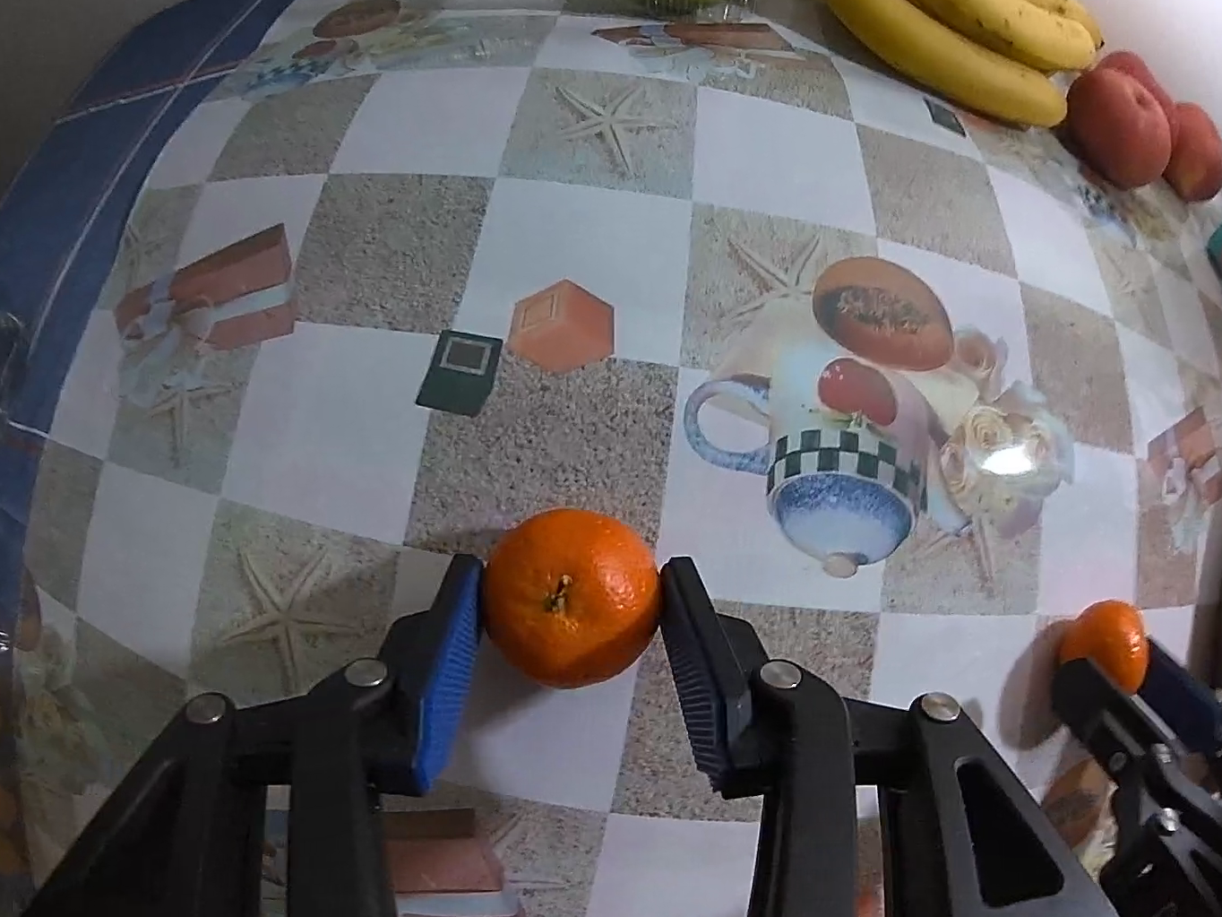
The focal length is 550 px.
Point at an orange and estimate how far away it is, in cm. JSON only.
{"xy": [568, 583], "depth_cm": 10.3}
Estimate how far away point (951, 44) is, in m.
0.163
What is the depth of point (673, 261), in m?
0.161
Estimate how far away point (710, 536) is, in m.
0.137
